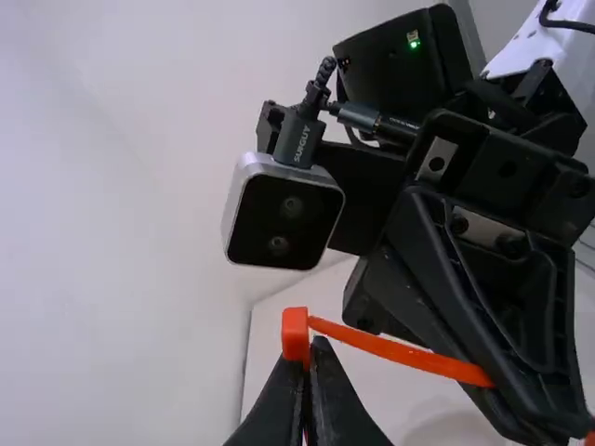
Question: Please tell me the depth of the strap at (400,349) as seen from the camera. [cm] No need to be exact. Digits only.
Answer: 9

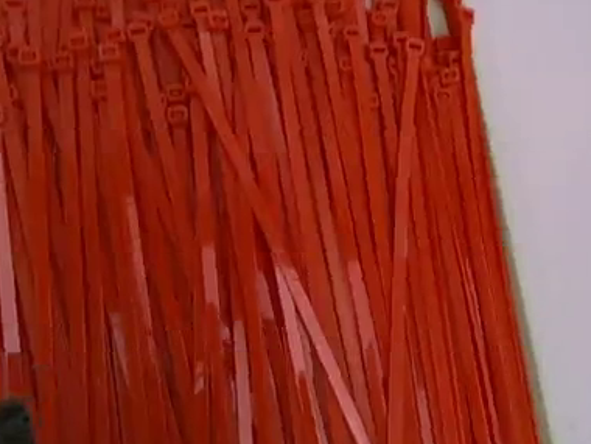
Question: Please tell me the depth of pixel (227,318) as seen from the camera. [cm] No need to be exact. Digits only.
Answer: 26

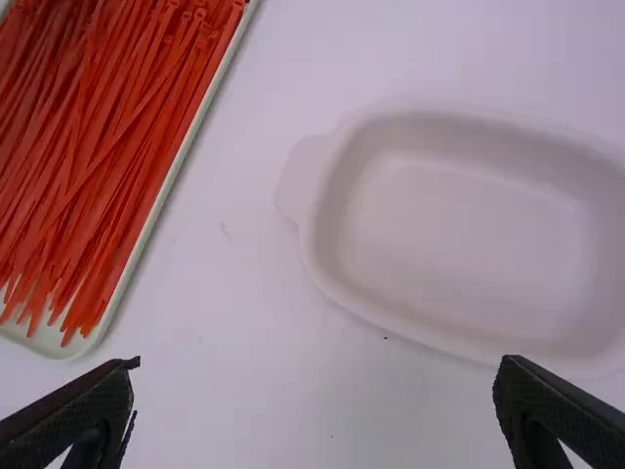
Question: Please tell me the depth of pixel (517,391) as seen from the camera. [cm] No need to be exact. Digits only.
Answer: 9

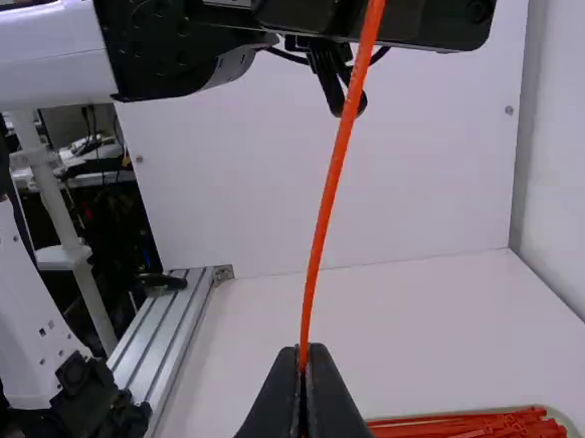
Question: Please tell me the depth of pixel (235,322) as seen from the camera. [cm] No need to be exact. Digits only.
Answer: 75

